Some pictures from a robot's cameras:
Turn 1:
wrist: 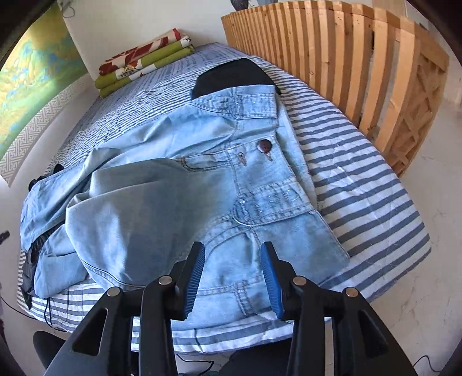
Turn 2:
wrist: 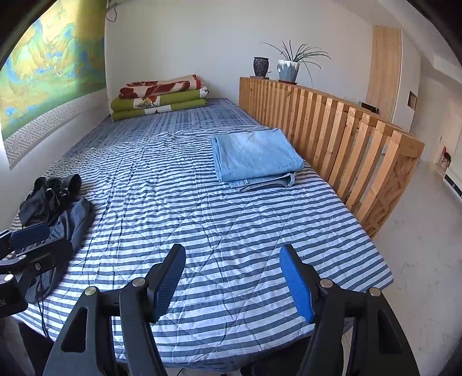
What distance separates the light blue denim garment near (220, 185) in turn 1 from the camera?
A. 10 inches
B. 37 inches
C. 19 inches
A. 10 inches
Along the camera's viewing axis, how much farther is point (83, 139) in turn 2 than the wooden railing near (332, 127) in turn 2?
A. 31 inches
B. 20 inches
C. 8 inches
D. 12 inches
B. 20 inches
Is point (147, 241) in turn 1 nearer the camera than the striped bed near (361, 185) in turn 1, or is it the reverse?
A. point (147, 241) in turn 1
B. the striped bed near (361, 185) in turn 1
A. point (147, 241) in turn 1
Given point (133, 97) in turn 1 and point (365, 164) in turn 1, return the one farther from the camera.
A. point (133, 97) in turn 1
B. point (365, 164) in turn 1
A. point (133, 97) in turn 1
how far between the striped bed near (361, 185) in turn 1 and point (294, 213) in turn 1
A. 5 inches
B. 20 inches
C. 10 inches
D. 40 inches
A. 5 inches
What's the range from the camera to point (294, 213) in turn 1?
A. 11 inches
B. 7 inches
B. 7 inches
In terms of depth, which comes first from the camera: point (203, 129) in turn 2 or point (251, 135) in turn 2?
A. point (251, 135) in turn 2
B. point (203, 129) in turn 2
A. point (251, 135) in turn 2
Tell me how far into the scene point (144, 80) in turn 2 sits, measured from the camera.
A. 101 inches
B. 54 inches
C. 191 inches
B. 54 inches
